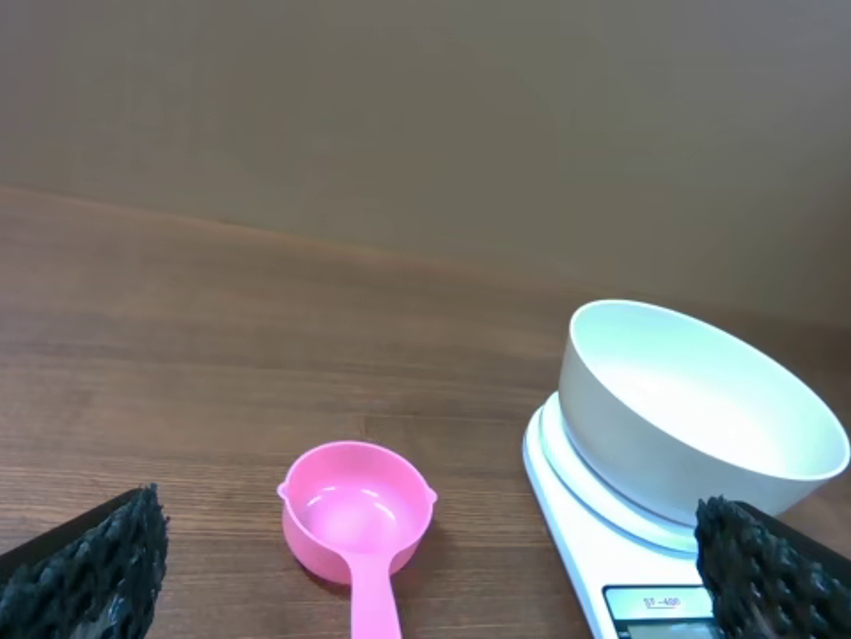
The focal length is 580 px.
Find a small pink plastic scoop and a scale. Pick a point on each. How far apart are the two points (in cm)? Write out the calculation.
Small pink plastic scoop: pixel (357, 494), depth ≈ 31.2 cm
Scale: pixel (628, 551), depth ≈ 31.3 cm
Gap in the image plane ≈ 15.1 cm
Depth gap = 31.3 - 31.2 = 0.1 cm
Total distance = sqrt(gap in the image plane^2 + depth gap^2) = sqrt(15.1^2 + 0.1^2) = 15.1 cm
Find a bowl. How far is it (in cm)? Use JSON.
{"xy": [699, 425], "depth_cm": 40.6}
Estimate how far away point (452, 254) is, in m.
0.652
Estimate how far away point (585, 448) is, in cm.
33.0
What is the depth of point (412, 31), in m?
0.521
